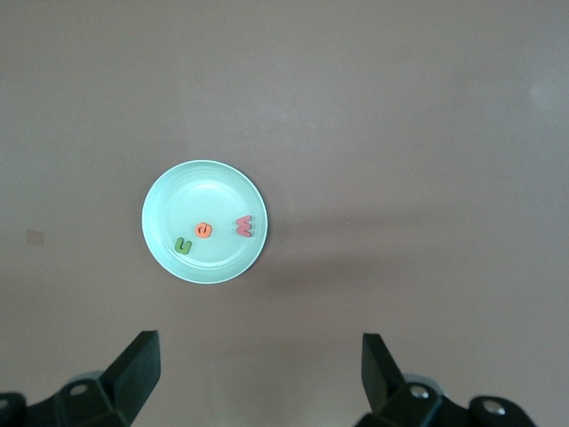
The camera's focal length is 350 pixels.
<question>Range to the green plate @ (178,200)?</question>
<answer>about 56.0 cm</answer>
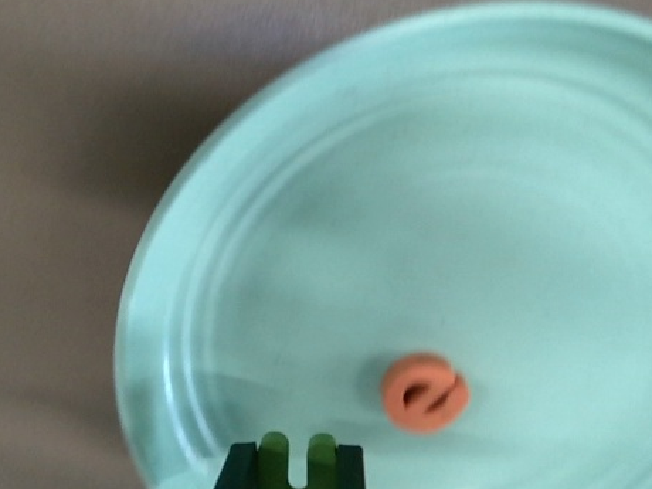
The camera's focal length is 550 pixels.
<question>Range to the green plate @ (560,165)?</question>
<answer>about 15.3 cm</answer>
